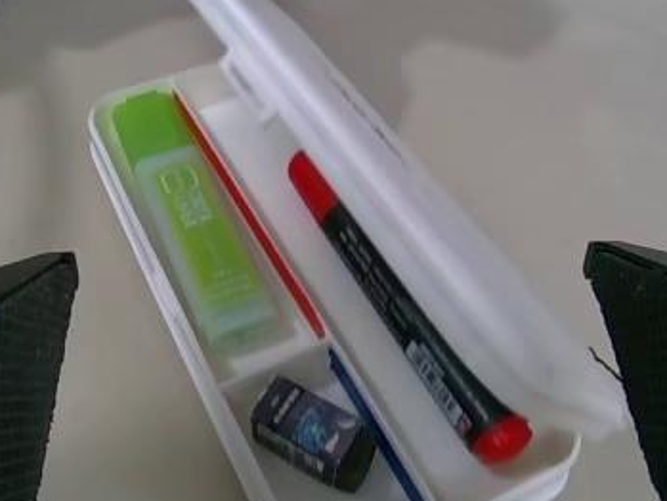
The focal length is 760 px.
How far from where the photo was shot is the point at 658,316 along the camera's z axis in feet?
0.291

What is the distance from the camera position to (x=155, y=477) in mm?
218

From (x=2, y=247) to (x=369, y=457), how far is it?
0.149 meters

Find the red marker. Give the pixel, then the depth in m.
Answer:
(404, 304), 0.232 m

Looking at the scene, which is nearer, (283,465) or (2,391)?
(2,391)

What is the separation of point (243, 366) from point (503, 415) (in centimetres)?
7.5

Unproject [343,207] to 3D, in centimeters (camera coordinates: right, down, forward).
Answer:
(0.3, -1.5, 25.3)

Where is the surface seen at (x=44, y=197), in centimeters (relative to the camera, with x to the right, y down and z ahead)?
(-11.0, -2.0, 27.7)

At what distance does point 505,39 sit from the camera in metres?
0.363

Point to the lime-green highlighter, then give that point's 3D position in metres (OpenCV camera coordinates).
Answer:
[197, 228], at (-0.045, -0.007, 0.244)

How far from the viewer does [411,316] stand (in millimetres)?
230

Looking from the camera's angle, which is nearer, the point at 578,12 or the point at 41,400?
the point at 41,400

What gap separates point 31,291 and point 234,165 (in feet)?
0.671

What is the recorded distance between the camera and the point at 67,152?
11.50 inches

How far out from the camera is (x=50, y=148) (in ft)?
0.962

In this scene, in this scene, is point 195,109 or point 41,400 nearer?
point 41,400

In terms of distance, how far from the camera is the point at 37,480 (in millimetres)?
84

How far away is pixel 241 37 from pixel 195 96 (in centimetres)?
4.0

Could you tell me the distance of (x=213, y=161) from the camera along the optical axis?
265mm
